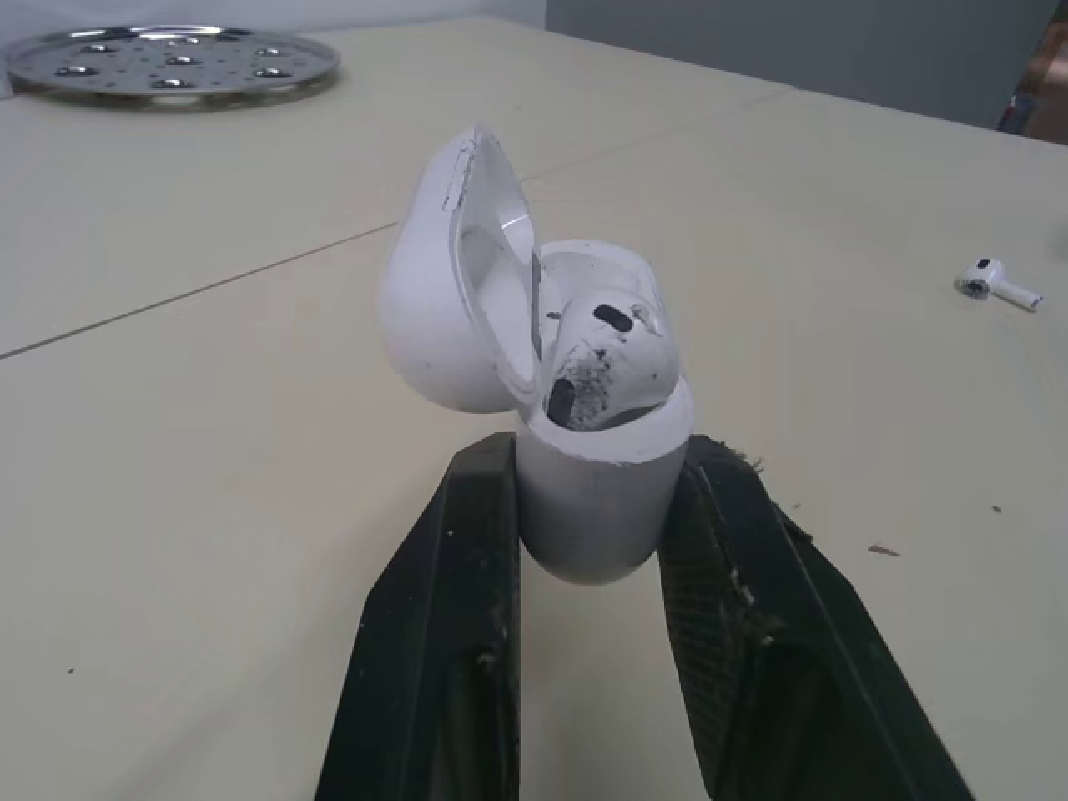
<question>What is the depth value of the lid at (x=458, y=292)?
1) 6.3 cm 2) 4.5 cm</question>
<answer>1</answer>
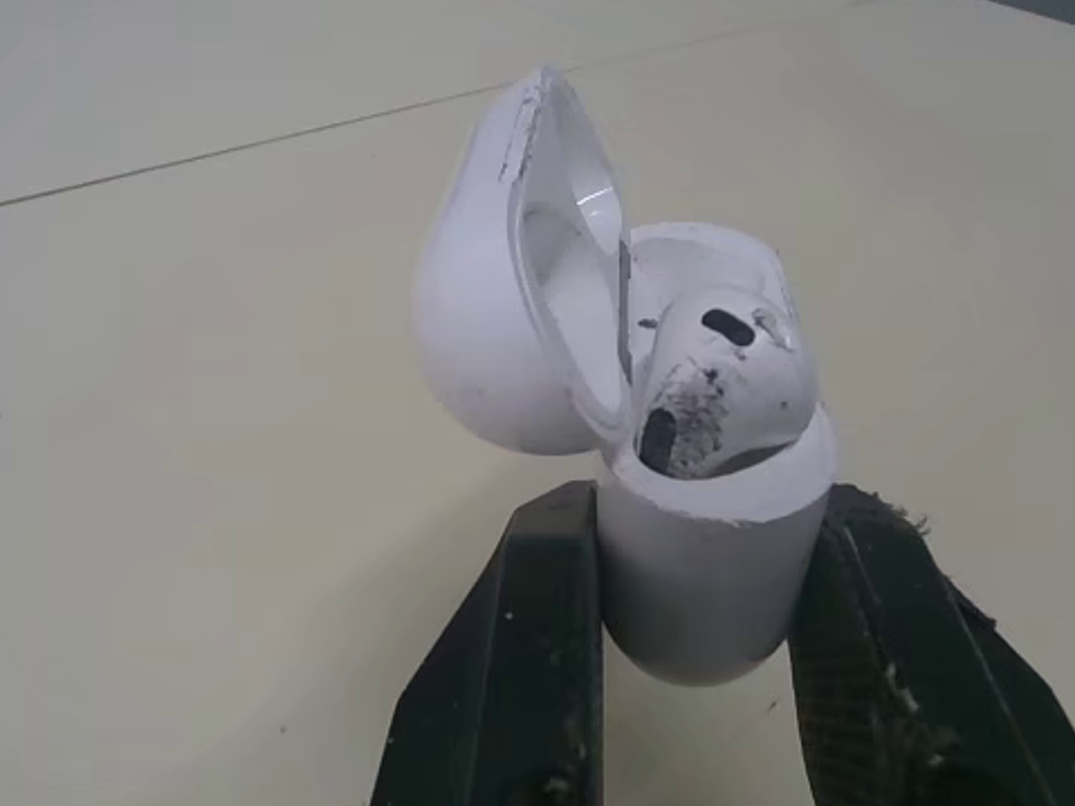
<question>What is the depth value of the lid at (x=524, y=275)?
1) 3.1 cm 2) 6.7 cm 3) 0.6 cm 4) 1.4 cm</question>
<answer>2</answer>
